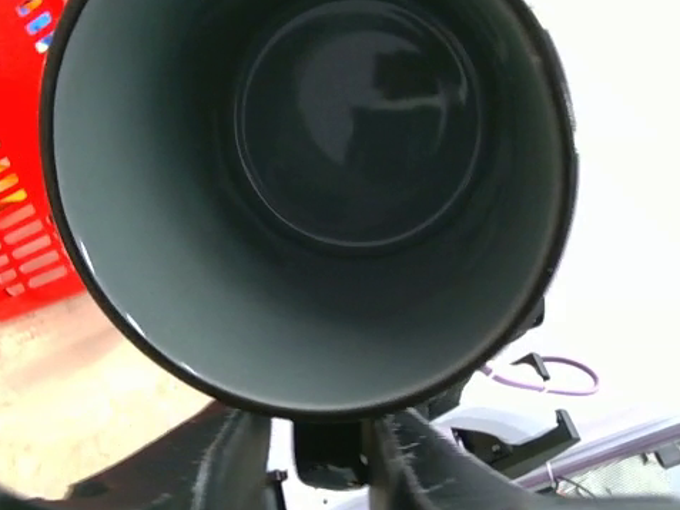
For the point at (101,352) versus the point at (325,318), the deeper object is the point at (101,352).
From the viewpoint of this photo, the point at (566,24) is 75 cm away.
The range from the camera to the point at (291,341) is 13 cm.
The camera is separated from the point at (114,174) by 12 cm.
Comparing the point at (441,231) with the point at (545,415), the object at greater depth is the point at (545,415).
The real-world distance between the point at (325,318) and the point at (545,415) is approximately 43 cm.
